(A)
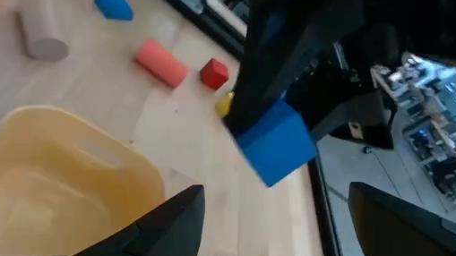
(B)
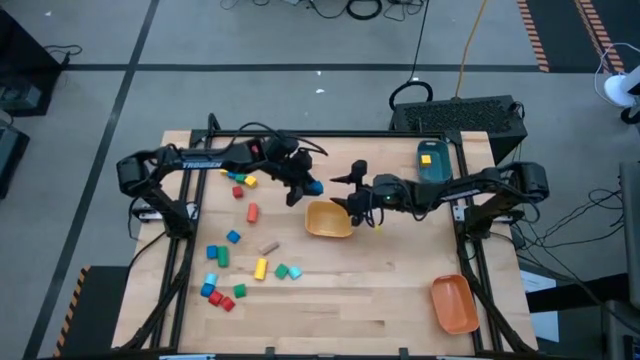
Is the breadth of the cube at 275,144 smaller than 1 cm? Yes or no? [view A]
no
